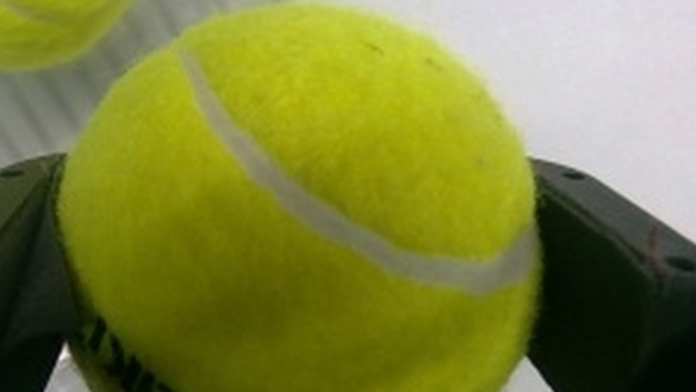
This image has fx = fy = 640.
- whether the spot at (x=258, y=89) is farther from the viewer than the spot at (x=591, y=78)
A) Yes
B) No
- B
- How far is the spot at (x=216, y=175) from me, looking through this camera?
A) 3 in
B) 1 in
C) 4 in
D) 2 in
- A
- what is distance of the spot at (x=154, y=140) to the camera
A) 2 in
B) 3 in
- B
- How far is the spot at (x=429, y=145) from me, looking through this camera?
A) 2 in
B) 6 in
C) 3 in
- C
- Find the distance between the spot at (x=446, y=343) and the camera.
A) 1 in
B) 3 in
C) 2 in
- B
